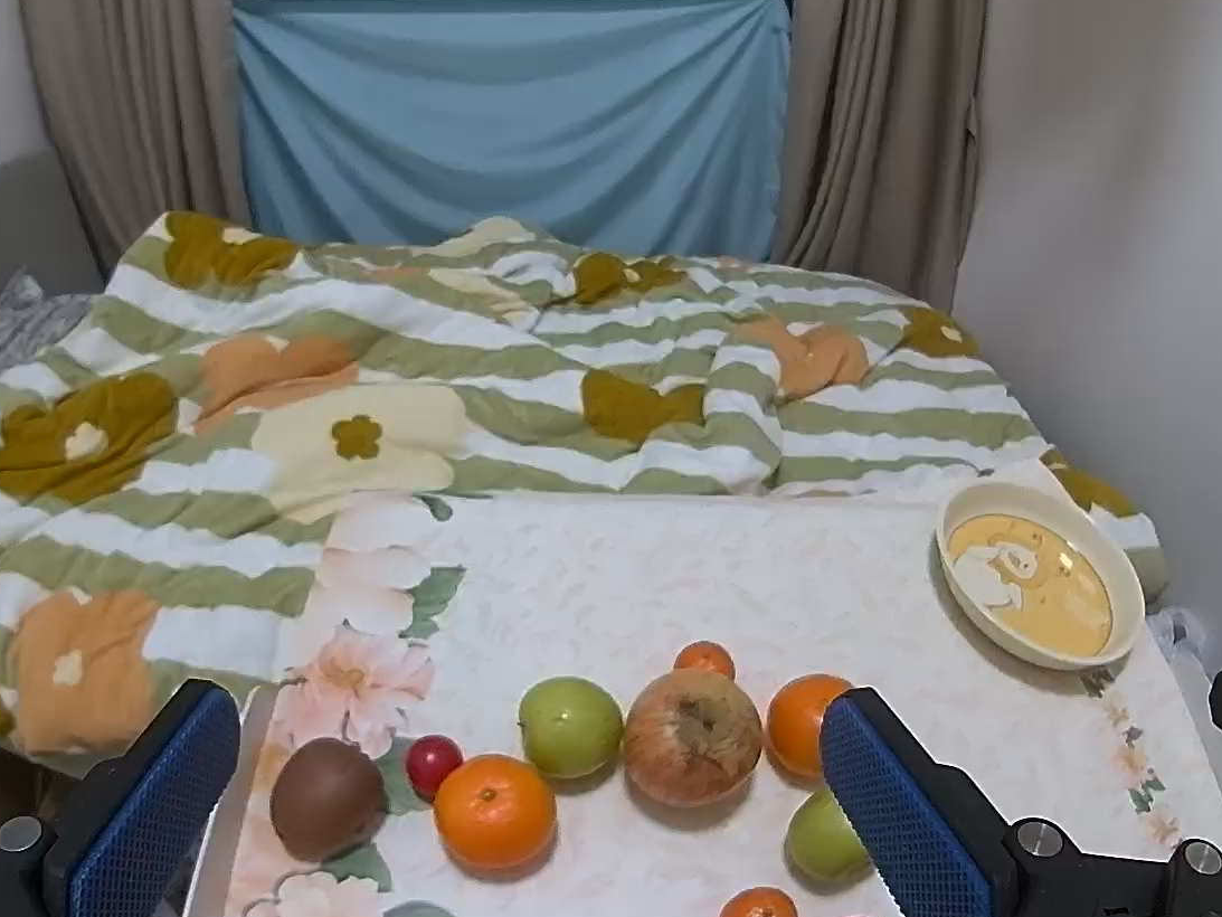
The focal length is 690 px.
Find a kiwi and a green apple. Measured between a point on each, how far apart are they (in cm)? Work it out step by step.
Kiwi: at (329, 787), depth ≈ 30.7 cm
Green apple: at (571, 727), depth ≈ 32.8 cm
Difference in the image plane ≈ 12.3 cm
Depth difference = 32.8 - 30.7 = 2.1 cm
Total distance = √(difference in the image plane² + depth difference²) = √(12.3² + 2.1²) = 12.5 cm
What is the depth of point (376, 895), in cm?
29.5
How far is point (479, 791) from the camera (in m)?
0.30
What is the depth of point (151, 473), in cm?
86.5
